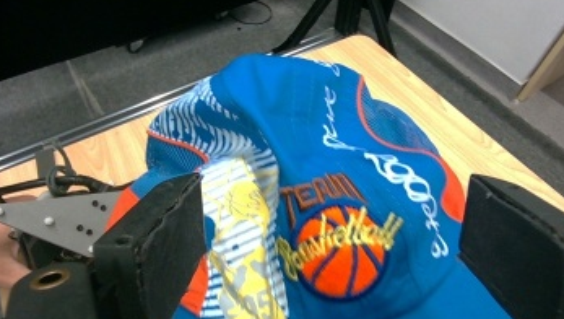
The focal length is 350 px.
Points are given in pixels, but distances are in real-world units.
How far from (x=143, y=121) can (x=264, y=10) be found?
1451mm

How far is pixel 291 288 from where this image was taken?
12.5 cm

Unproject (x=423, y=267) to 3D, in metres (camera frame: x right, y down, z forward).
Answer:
(0.054, 0.041, 0.129)

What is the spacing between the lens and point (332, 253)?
0.118 meters

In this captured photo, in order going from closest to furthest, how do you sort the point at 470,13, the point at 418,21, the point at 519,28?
the point at 519,28 < the point at 470,13 < the point at 418,21

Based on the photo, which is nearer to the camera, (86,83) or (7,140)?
(7,140)

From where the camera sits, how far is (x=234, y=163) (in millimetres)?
151

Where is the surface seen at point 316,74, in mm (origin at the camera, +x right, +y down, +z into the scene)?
(17, -43, 178)

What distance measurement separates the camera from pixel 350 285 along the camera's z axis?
11.8 centimetres

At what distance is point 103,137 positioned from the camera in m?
0.482

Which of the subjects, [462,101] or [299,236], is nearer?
[299,236]

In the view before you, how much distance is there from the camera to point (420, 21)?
162.5 centimetres

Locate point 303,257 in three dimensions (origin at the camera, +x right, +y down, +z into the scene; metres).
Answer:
(0.007, 0.034, 0.120)

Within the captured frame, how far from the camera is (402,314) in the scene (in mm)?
125

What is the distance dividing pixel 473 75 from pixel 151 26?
137.1cm

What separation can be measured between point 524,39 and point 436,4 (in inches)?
16.16

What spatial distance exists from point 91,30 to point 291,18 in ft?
2.853

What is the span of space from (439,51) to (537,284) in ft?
5.724

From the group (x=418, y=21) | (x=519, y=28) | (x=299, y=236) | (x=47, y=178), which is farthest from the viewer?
(x=418, y=21)

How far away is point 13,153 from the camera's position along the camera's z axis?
1237mm

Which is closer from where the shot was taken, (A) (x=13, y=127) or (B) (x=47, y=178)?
(B) (x=47, y=178)

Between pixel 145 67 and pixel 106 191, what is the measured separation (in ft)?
4.413

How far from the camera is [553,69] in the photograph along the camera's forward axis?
132.1cm
